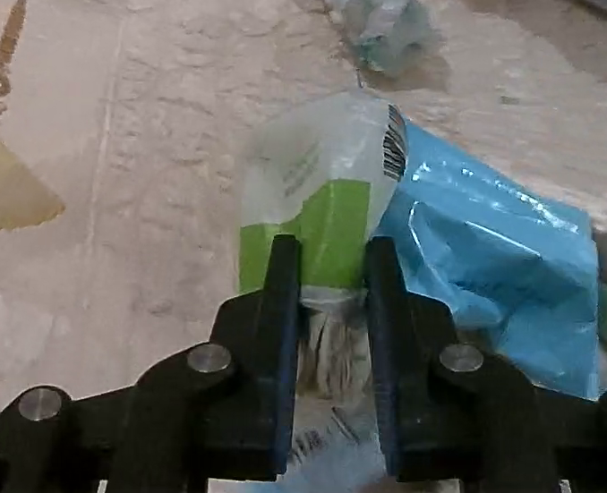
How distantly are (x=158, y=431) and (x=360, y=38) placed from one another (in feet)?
0.638

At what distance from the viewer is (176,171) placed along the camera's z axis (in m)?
0.198

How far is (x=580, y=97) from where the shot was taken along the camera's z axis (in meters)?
0.251

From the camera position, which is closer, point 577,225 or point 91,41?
point 577,225

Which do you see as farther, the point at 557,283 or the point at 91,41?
the point at 91,41

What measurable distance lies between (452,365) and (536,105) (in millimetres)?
207

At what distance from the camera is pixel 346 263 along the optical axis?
0.118m

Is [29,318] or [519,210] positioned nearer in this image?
[519,210]

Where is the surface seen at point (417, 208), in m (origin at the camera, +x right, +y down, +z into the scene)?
(0.027, -0.009, 0.130)

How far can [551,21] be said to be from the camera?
259mm

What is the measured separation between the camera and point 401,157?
5.01 inches

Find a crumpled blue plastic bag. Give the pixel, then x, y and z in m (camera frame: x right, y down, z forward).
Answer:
(500,255), at (0.049, 0.004, 0.133)

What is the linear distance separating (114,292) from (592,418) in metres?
0.147

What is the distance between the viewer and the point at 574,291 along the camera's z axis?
13.7cm

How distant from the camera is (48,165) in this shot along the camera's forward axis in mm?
184

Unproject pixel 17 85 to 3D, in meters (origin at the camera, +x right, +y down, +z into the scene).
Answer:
(-0.113, -0.057, 0.189)

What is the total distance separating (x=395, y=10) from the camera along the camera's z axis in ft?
0.691

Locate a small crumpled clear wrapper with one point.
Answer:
[375, 4]

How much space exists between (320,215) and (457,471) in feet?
0.213
